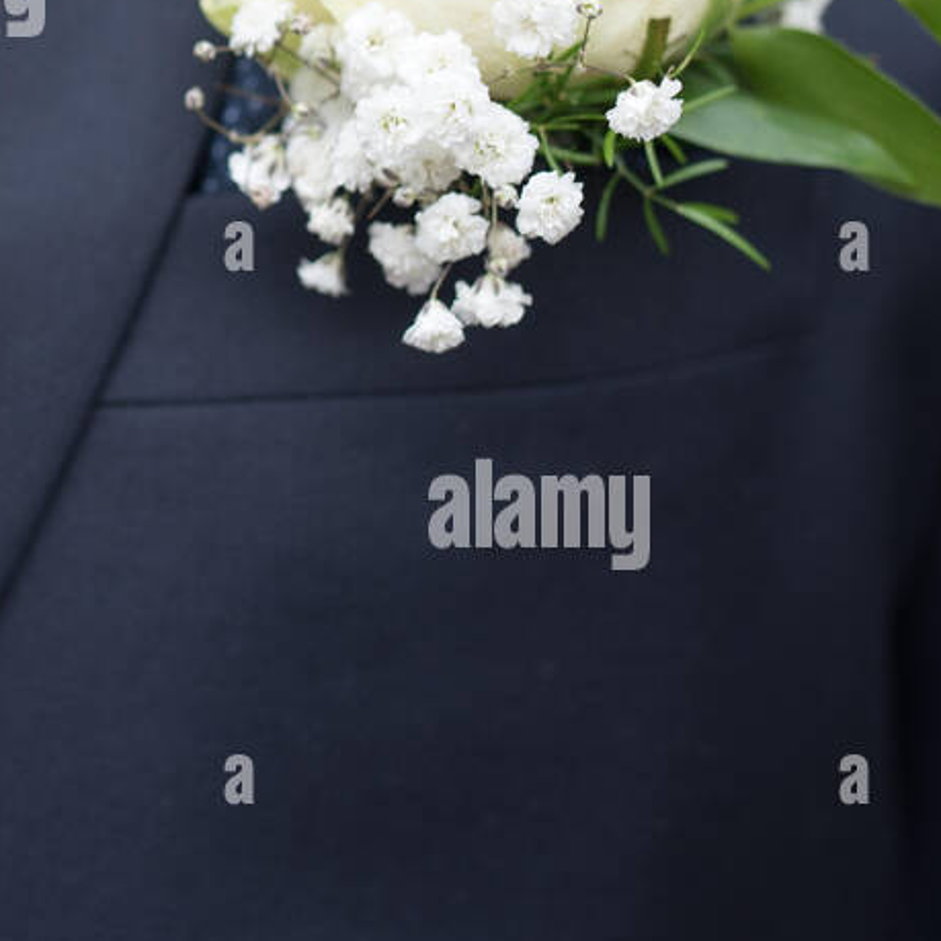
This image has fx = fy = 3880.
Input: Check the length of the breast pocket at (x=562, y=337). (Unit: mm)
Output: Approx. 103 millimetres
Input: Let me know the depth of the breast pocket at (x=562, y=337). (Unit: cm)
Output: Approx. 56.3 centimetres
